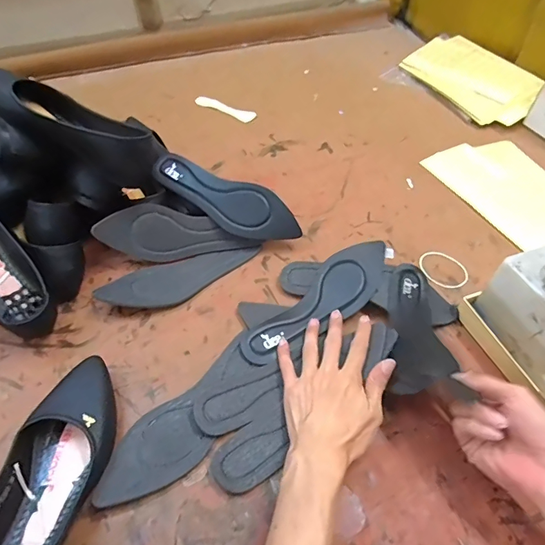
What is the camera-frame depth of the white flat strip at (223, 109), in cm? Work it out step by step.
Opposite edges: (195, 99), (254, 119)
True size across the line of sight ≈ 13.4 cm
Size in pixels = √((254 − 195)² + (119 − 99)²) = 62 px
Focal length ≈ 420 px
Depth = focal length × true size / size in pixels = 420 × 13.4 / 62 = 90.8 cm
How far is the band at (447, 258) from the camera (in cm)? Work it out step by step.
Opposite edges: (420, 256), (466, 283)
True size across the line of sight ≈ 7.9 cm
Size in pixels = √((466 − 420)² + (283 − 256)²) = 53 px
Depth = focal length × true size / size in pixels = 420 × 7.9 / 53 = 62.6 cm
